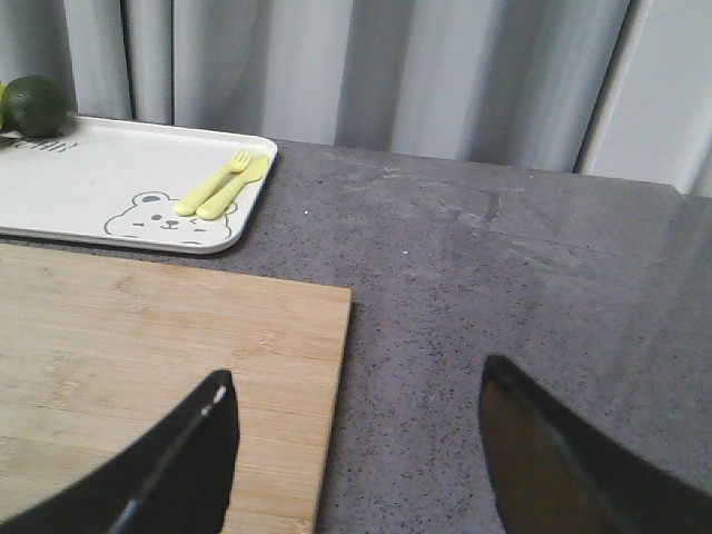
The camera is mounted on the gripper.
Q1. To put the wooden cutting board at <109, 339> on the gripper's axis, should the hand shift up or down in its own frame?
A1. Down

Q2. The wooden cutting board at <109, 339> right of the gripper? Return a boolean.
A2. False

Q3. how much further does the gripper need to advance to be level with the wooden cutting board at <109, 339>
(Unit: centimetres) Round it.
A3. 23cm

